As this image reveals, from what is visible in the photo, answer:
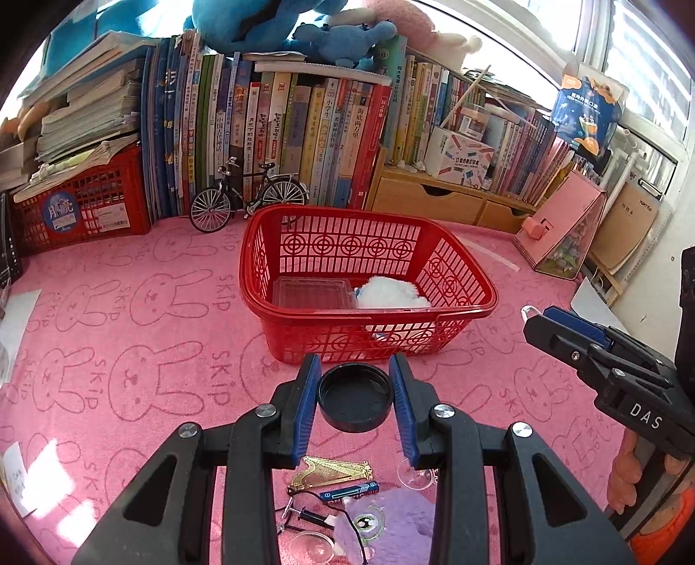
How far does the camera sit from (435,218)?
47.6 cm

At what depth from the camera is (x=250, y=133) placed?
316 millimetres

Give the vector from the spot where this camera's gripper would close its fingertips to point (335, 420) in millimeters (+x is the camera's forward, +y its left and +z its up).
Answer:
(-31, 7, -18)

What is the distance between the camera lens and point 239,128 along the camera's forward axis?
306mm

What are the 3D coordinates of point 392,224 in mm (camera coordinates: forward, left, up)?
(294, -45, 76)

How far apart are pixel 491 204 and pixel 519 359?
0.342m

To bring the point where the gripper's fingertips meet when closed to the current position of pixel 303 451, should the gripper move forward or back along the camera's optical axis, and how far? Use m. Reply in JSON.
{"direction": "back", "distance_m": 0.058}

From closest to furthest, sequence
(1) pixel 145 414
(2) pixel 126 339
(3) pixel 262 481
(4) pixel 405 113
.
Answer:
(3) pixel 262 481 < (1) pixel 145 414 < (2) pixel 126 339 < (4) pixel 405 113

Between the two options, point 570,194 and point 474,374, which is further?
point 570,194

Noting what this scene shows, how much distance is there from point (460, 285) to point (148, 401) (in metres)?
0.321

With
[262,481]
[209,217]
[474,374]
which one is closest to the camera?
[262,481]

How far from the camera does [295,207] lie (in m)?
0.255

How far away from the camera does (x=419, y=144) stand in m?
0.435

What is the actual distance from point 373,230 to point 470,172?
0.291 m

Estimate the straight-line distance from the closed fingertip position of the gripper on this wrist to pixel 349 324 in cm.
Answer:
4.0

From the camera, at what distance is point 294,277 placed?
0.289 m

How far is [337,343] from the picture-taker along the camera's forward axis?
0.200m

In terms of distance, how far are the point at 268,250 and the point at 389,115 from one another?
301 millimetres

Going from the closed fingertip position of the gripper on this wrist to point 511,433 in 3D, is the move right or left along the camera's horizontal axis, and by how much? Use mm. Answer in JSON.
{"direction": "right", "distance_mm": 50}

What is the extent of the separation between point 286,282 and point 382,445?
190 mm

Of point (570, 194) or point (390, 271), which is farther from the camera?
point (570, 194)

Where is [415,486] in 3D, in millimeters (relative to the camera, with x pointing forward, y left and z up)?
(160, -48, -149)

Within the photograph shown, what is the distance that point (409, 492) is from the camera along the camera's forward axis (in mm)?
140

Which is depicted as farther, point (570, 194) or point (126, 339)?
point (570, 194)

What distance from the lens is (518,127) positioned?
382mm

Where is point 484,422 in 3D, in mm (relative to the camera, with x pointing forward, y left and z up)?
(215, -129, -127)

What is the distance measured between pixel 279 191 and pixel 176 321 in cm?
22.6
